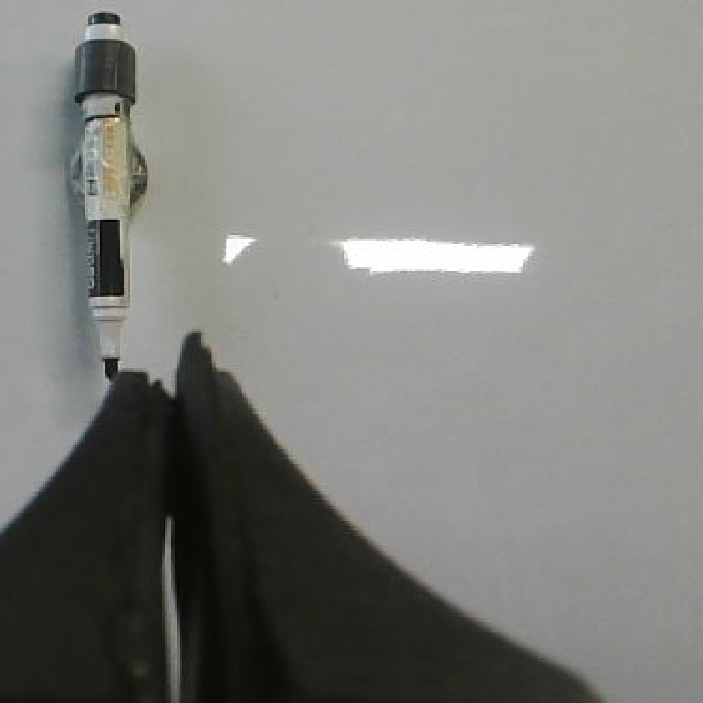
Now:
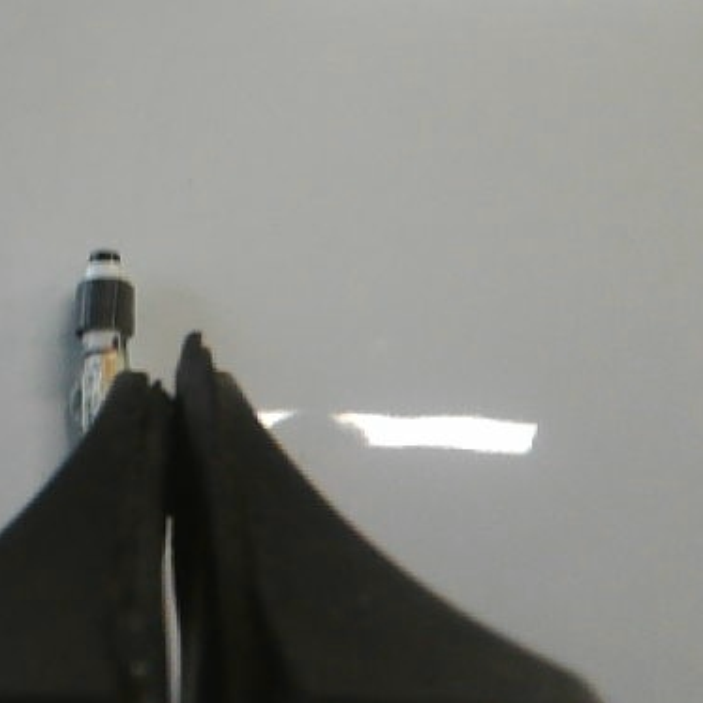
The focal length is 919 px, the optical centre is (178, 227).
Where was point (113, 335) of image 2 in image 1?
[115, 100]
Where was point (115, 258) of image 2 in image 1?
[116, 19]
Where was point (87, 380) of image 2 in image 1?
[88, 147]
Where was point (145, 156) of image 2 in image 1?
out of view
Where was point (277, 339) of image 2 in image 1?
[289, 108]
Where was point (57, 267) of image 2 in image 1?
[53, 30]
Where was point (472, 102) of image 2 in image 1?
out of view
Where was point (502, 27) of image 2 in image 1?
out of view
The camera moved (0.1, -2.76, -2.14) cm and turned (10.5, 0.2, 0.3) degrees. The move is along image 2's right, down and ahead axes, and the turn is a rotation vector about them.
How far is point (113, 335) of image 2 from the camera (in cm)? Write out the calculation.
In image 1: (115, 100)
Lens distortion: small
With the camera's turn undone = (115, 100) rotated by (-10.5, -0.2, -0.3) degrees = (112, 270)
Parallax in y = 270 - 335 = -65 px
Pixels from centre = 270 - 227 = 43 px
Depth = (focal length * move down - pixels from centre * move ahead) / parallax = (919 * (-2.76) - 43 * (-2.14)) / (-65) = (-2536.44 - (-92.02)) / (-65) = -2444.42 / (-65) = 37.6 cm
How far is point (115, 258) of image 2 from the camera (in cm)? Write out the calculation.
In image 1: (116, 19)
Lens distortion: small
With the camera's turn undone = (116, 19) rotated by (-10.5, -0.2, -0.3) degrees = (114, 191)
Parallax in y = 191 - 258 = -67 px
Pixels from centre = 191 - 227 = -36 px
Depth = (focal length * move down - pixels from centre * move ahead) / parallax = (919 * (-2.76) - (-36) * (-2.14)) / (-67) = (-2536.44 - 77.04) / (-67) = -2613.48 / (-67) = 39.0 cm
